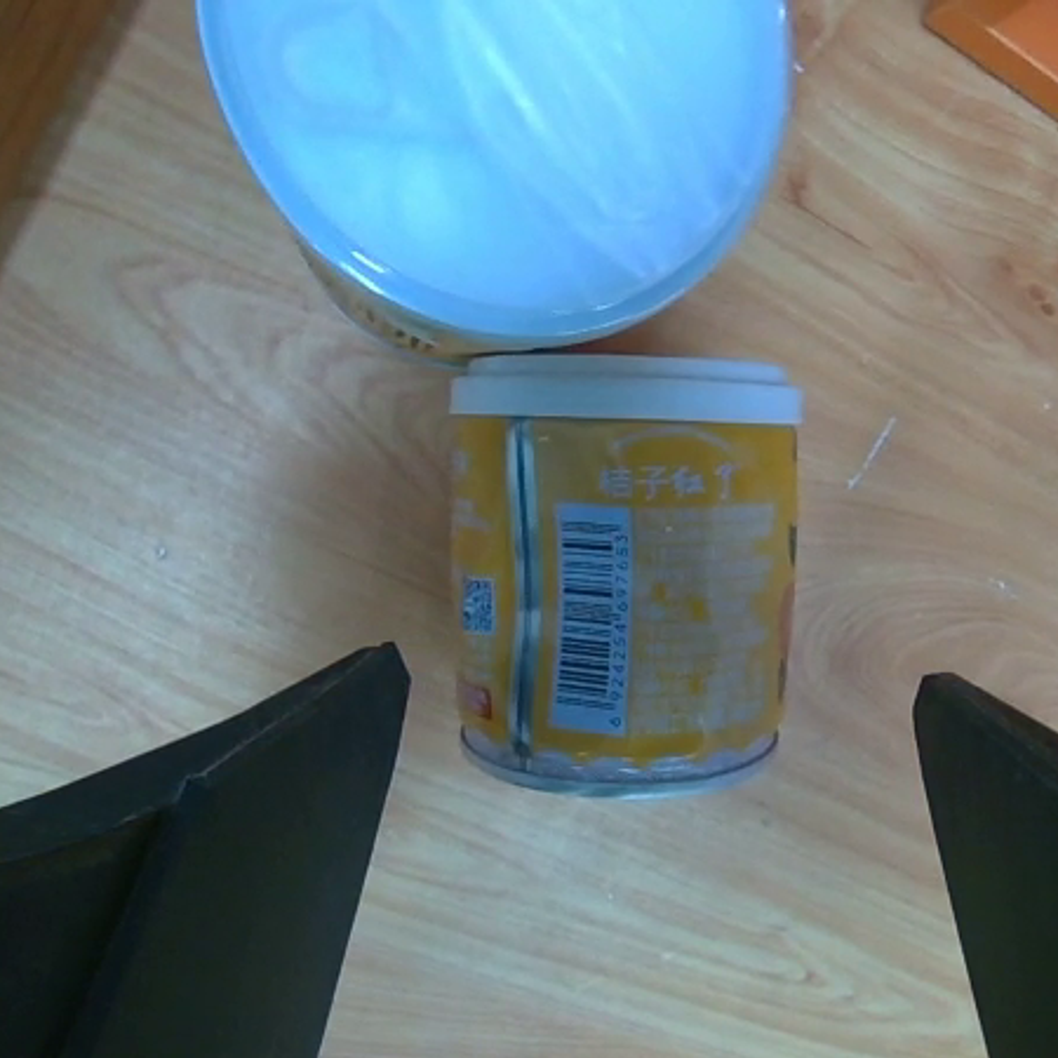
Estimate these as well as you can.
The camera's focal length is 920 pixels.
1. Could you tell me the width of the yellow can at x=624, y=483 in metres?
about 0.062 meters
2. Which is farther out, the white-lidded can at x=497, y=175 or the yellow can at x=624, y=483?
the yellow can
3. Estimate the real-world distance between the white lid at x=581, y=386 and the white-lidded can at x=497, y=175. Use metres.
about 0.039 meters
4. What's the end-to-end length of the white lid at x=581, y=386 in metres?
about 0.061 meters
